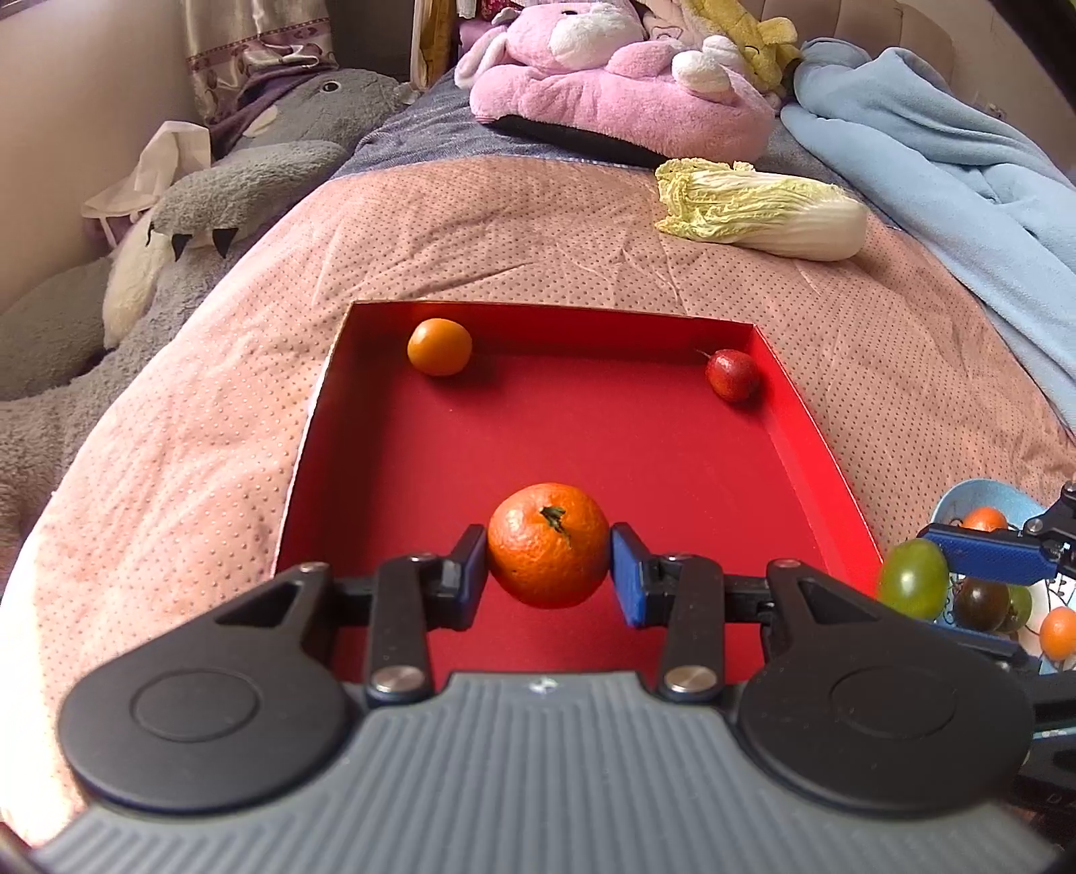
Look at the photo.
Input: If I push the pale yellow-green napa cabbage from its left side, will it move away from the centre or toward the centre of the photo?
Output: Away from the centre.
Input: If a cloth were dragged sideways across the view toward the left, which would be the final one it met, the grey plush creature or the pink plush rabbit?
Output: The grey plush creature.
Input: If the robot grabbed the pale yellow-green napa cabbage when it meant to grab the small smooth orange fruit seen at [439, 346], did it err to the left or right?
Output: Right.
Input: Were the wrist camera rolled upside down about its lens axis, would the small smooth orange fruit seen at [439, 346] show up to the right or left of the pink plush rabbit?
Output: Right.
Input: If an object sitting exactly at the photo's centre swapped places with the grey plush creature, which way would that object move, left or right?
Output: Left.
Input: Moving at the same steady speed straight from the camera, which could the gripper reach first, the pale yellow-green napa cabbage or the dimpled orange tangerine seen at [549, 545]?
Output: The dimpled orange tangerine.
